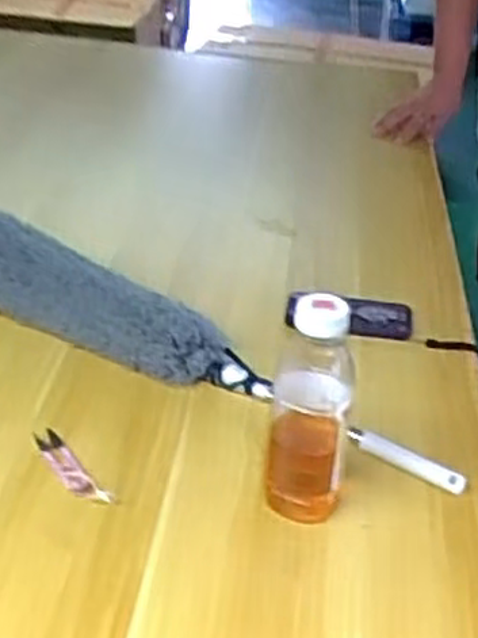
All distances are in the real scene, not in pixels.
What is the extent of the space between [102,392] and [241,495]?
211mm

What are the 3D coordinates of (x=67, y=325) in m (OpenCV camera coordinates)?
(-0.181, 0.009, 1.005)

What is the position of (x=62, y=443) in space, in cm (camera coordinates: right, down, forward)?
(-16.3, 11.6, 87.2)

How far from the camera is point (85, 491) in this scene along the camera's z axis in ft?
2.66

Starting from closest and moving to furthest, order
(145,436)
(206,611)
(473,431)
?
1. (206,611)
2. (145,436)
3. (473,431)

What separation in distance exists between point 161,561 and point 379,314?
48.9cm

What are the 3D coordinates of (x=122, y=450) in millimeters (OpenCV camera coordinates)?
(-106, 120, 852)

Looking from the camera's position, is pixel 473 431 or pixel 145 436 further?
pixel 473 431

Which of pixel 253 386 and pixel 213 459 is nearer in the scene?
pixel 213 459

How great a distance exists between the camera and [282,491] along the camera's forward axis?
0.80 metres

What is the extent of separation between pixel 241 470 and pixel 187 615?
208 mm

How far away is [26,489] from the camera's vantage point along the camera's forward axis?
0.81m

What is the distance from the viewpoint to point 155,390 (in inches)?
37.37

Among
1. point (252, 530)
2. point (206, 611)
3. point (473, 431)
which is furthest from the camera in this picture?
point (473, 431)

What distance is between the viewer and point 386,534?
796 millimetres

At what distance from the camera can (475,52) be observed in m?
1.57

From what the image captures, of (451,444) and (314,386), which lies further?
(451,444)

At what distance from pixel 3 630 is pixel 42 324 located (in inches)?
15.93

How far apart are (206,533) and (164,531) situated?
0.130ft

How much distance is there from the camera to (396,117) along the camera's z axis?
1.67 metres

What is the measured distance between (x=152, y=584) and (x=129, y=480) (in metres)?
0.15

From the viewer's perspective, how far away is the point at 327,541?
0.78 m

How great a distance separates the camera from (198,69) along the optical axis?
182.0cm
